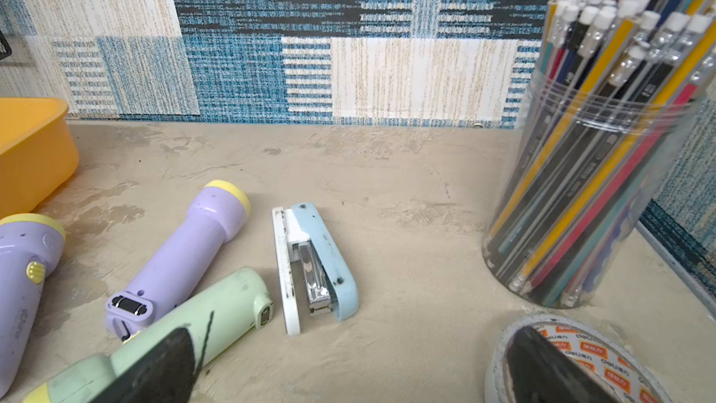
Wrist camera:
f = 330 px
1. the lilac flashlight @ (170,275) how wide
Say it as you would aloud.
Four centimetres.
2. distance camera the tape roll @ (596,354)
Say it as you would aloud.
Twenty centimetres.
